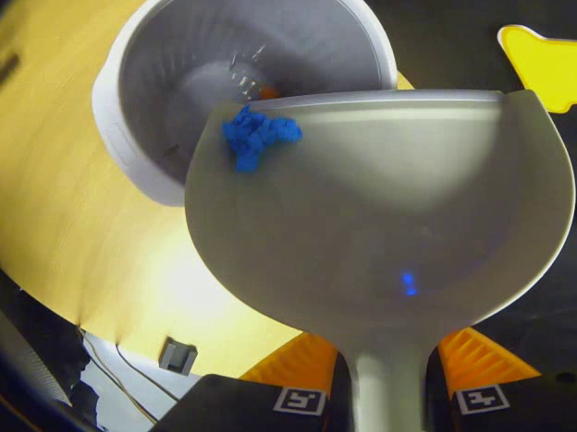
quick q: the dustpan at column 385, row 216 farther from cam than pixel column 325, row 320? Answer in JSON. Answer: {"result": true}
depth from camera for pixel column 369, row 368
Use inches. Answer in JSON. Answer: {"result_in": 3.8}
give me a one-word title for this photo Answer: cleanup
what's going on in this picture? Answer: a gripper with orange fingers holds a grey dustpan with a crumpled blue scrap in it, next to a grey bin on a light wooden table.
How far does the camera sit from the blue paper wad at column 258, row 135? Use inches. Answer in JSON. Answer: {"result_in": 7.0}
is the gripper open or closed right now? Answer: closed around a handle
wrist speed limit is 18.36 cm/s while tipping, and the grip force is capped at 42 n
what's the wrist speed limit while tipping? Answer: 18.36 cm/s
